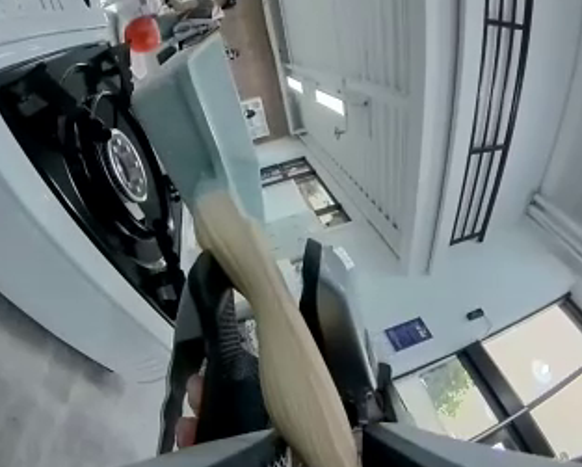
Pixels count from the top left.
Prompt: Along the viewing direction, how far away is the spot at x=495, y=304 (m)?
Response: 2.60 m

Prompt: Measure how far the spot at x=523, y=159 and the spot at x=549, y=307 are from each other. Use m.
Response: 1.87 m

Prompt: Give the depth of the spot at x=523, y=159 relative to the camera. Use m.
Response: 2.76 m

